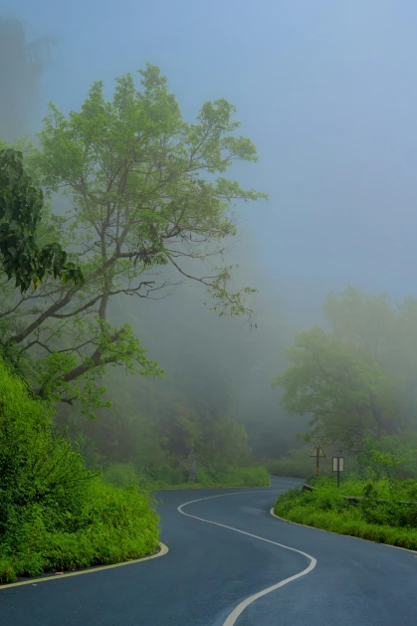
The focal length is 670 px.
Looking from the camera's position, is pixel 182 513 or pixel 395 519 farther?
pixel 182 513

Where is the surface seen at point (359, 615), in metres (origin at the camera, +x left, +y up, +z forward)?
(-1.94, -3.88, 8.50)

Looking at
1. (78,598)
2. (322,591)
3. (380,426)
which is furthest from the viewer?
(380,426)

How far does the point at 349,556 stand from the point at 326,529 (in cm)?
917

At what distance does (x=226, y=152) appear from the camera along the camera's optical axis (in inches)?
1079

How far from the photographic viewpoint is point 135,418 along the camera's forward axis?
5603cm

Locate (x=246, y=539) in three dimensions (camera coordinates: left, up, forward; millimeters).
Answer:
(-1109, -6655, 19552)

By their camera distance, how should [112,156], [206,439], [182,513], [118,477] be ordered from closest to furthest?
[112,156]
[182,513]
[118,477]
[206,439]

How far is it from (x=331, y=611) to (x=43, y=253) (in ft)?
20.0

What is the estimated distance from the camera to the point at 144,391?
68.1m

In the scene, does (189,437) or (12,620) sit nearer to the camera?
(12,620)

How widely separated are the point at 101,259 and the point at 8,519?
15808 millimetres

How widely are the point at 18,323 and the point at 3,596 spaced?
78.0 feet

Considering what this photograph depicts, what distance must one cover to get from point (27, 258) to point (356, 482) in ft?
83.1

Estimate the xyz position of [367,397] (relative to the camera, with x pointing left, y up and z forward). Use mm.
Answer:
(-12666, -6731, 53319)

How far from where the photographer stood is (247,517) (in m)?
29.1

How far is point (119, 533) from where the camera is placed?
13.7 m

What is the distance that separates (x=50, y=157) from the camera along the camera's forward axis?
2529cm

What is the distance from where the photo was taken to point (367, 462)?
45620 mm

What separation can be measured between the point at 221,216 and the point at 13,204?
16.5 meters

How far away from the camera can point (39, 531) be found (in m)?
11.3

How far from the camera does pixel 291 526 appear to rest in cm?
2507

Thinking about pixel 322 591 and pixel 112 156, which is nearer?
pixel 322 591
